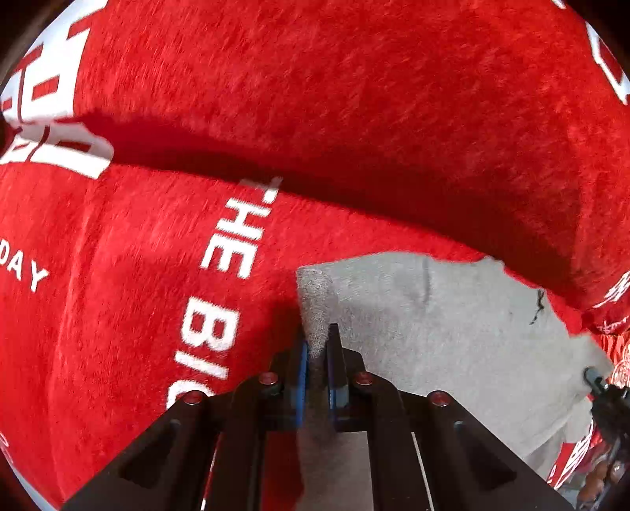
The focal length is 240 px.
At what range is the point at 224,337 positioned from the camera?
13.1 centimetres

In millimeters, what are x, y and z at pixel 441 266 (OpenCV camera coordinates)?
(98, -1, 178)

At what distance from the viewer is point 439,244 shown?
0.665ft

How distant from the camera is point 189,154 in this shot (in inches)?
6.00

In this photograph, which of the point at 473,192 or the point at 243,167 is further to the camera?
the point at 243,167

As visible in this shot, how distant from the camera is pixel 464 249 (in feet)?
0.687

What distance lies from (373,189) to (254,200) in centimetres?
8.8

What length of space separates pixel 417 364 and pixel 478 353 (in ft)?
0.219

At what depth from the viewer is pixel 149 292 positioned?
0.430 feet

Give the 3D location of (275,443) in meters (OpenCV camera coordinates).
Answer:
(-0.025, 0.100, 0.112)

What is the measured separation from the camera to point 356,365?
0.311 feet

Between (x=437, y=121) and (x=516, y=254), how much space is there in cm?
18.2

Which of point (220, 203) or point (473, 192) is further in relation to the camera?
point (220, 203)

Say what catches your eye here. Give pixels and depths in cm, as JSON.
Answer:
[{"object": "red blanket", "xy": [355, 98], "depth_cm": 10.2}, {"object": "grey cloth", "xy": [452, 341], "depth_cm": 15.7}]

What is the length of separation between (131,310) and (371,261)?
0.547 ft

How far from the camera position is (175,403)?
6.1 centimetres

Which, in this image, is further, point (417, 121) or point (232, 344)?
point (232, 344)

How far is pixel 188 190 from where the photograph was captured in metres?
0.168
